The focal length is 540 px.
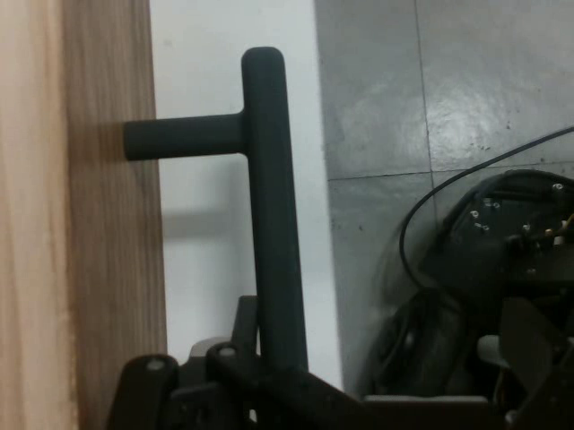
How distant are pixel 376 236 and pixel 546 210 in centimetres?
29.8

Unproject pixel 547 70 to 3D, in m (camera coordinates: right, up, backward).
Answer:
(0.492, 0.274, -1.038)

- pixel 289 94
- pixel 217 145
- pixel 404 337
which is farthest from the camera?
pixel 404 337

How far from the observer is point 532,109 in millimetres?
1031

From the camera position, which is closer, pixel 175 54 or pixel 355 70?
pixel 175 54

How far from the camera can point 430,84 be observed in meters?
1.027

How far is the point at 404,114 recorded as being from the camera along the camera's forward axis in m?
1.015

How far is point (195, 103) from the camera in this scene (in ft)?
0.847

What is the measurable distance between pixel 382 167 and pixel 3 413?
942 mm

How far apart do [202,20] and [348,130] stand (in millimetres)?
768

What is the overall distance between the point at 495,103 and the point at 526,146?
0.098 metres

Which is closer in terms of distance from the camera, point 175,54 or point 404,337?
point 175,54

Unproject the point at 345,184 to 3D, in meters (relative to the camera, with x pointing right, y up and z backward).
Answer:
(0.108, 0.057, -1.009)

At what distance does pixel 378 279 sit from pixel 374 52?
42.5 centimetres

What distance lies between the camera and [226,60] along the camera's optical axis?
0.851ft

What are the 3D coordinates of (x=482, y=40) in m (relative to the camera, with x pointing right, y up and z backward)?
(0.370, 0.330, -1.039)

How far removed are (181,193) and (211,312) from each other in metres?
0.058

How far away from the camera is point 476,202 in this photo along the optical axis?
3.177 ft

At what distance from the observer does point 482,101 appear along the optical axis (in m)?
1.028

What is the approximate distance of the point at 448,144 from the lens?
102.0cm

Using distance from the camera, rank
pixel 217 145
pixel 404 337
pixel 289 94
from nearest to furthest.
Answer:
pixel 217 145 < pixel 289 94 < pixel 404 337

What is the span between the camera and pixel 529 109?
3.381ft

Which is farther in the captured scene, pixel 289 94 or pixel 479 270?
pixel 479 270
